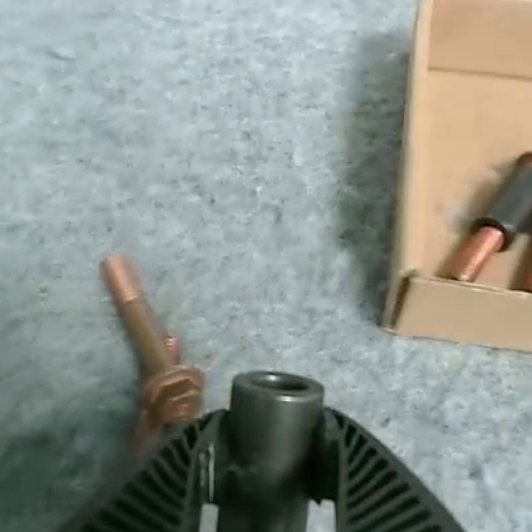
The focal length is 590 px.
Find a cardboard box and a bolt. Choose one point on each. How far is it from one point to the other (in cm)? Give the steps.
Cardboard box: pixel (511, 77), depth ≈ 28.6 cm
Bolt: pixel (523, 195), depth ≈ 22.9 cm
Difference in the image plane ≈ 7.0 cm
Depth difference = 28.6 − 22.9 = 5.7 cm
Distance = √(difference in the image plane² + depth difference²) = √(7.0² + 5.7²) = 9.0 cm
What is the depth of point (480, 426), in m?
0.199
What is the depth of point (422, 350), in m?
0.213
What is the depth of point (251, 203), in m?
0.244
